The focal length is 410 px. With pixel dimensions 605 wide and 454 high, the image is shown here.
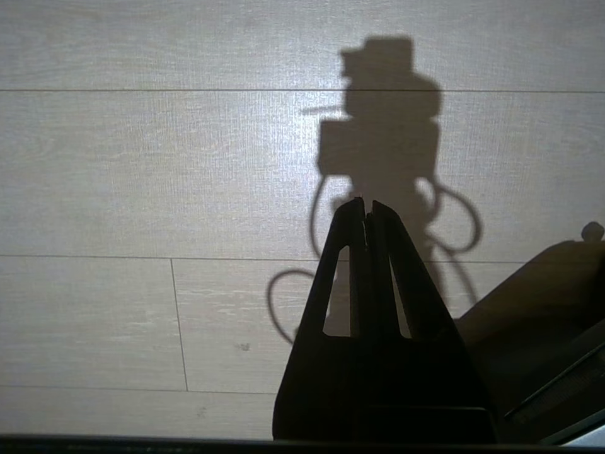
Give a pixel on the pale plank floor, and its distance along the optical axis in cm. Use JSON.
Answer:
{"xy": [83, 176], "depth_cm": 49.6}

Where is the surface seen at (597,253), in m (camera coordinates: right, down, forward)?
(0.353, 0.031, 0.466)

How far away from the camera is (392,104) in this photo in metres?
0.44

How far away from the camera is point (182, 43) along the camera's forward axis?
0.44m

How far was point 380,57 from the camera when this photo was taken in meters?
0.43

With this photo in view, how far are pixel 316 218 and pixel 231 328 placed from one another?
0.605 ft

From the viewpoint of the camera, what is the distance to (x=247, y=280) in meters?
0.52

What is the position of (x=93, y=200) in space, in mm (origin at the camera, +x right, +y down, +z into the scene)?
(-246, -32, 503)

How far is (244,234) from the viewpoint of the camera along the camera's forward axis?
49.8cm

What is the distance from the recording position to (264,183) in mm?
478

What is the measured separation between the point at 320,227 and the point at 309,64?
0.592 feet

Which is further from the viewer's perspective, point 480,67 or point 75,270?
point 75,270

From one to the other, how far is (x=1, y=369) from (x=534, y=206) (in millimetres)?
730

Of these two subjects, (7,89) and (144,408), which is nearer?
(7,89)

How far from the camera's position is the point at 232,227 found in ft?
1.63

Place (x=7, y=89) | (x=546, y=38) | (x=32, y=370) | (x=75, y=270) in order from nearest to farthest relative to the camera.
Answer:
1. (x=546, y=38)
2. (x=7, y=89)
3. (x=75, y=270)
4. (x=32, y=370)

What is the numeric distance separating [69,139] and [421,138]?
399 mm

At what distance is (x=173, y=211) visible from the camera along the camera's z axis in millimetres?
498
